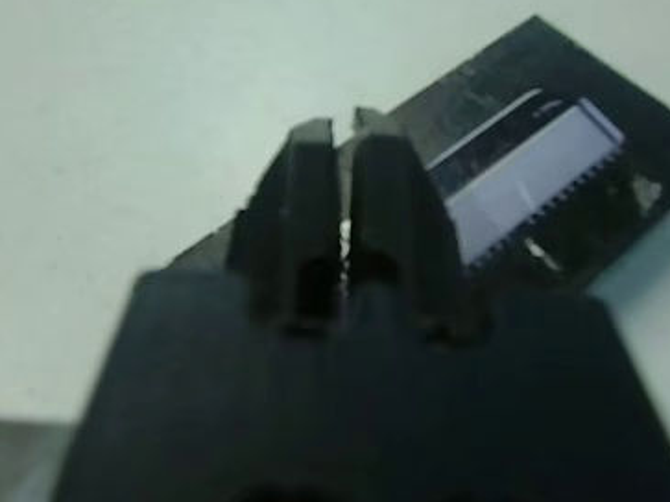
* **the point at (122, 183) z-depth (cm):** 14
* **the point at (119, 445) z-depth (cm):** 5
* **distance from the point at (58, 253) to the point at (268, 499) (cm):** 11
